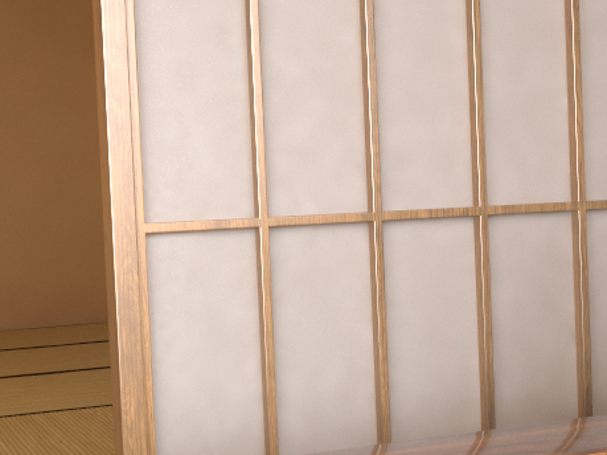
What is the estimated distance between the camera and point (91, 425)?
385cm

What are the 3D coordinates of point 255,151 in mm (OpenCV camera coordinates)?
(-50, -80, 1230)

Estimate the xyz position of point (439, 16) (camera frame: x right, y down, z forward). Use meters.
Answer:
(0.33, -0.52, 2.89)

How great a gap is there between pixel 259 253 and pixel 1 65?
6026 mm

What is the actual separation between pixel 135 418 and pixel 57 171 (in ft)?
19.8

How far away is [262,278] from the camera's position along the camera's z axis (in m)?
1.23

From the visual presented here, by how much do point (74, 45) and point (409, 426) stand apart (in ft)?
16.6

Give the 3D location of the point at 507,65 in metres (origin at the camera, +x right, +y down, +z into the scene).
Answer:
(0.52, -0.41, 2.99)

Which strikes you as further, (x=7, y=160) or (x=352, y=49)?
(x=7, y=160)

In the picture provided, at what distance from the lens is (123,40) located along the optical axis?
46.0 inches

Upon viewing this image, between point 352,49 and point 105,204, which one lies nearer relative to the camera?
point 105,204

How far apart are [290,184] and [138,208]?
1.25 m

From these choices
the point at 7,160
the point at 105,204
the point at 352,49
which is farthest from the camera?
the point at 7,160

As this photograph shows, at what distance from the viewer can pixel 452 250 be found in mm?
2758

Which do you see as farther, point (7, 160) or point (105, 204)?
point (7, 160)

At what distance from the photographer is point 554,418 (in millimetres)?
2666

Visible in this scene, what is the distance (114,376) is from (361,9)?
475 mm

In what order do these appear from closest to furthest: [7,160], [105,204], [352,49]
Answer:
[105,204] < [352,49] < [7,160]

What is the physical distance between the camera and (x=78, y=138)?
7.10m

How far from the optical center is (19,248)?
6.97 m

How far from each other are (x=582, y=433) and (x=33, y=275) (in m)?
6.32

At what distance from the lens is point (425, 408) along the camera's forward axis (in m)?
2.56

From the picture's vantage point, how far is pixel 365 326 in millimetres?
2494
